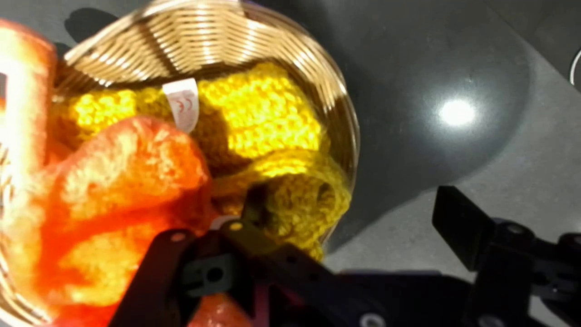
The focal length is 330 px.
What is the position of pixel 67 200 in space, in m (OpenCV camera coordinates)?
(-0.080, 0.013, 0.119)

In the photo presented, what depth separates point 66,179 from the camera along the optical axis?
12.0 centimetres

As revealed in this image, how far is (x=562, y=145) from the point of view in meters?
0.238

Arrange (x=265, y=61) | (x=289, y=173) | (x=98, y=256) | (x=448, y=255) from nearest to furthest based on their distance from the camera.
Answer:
(x=98, y=256) → (x=289, y=173) → (x=265, y=61) → (x=448, y=255)

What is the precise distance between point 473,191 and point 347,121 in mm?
129

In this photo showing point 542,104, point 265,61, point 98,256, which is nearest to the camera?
point 98,256

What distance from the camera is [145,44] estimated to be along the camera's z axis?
173 mm

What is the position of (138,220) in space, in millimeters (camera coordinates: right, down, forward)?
(-58, 21, 126)

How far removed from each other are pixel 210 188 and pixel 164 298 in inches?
2.55

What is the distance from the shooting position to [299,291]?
8.1 cm

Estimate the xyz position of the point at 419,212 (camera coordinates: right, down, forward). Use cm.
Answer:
(9.4, 3.6, 24.6)

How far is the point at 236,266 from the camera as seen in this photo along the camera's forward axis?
0.358 feet

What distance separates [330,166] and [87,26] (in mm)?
176

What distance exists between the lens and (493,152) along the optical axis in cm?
23.7

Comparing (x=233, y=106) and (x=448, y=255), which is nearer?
(x=233, y=106)

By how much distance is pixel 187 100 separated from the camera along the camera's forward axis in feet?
0.539

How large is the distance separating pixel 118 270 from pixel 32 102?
81 millimetres

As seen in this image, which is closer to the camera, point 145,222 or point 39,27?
point 145,222

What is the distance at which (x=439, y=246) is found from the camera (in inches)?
9.96

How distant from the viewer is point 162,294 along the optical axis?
0.084 metres

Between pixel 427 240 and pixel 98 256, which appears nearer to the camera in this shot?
pixel 98 256

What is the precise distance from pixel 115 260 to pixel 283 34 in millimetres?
128

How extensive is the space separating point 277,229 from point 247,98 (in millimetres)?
65
